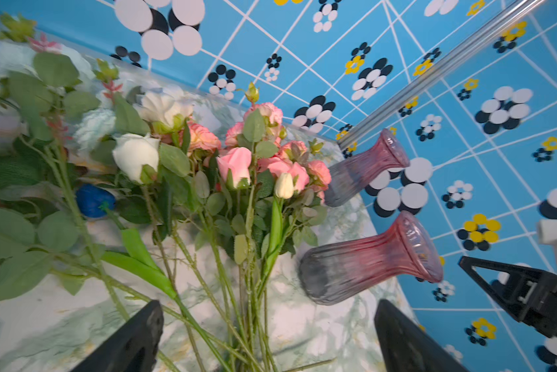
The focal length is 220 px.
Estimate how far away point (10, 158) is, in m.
0.227
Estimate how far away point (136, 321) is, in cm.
7.9
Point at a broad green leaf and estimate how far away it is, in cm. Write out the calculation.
Pixel: (24, 270)
Edges: (9, 258), (25, 292)
Apparent size = √((25 − 9)² + (292 − 258)²) = 38 px
Actual size ≈ 3.0 cm
Distance from the camera = focal length × actual size / apparent size = 220 × 3.0 / 38 = 17.4 cm
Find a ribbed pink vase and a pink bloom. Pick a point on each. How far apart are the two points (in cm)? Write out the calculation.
Ribbed pink vase: pixel (340, 269), depth ≈ 39.9 cm
Pink bloom: pixel (235, 161), depth ≈ 33.6 cm
Offset in the image plane ≈ 25.2 cm
Depth offset = 39.9 − 33.6 = 6.3 cm
Total distance = √(offset in the image plane² + depth offset²) = √(25.2² + 6.3²) = 26.0 cm
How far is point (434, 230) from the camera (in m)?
0.692
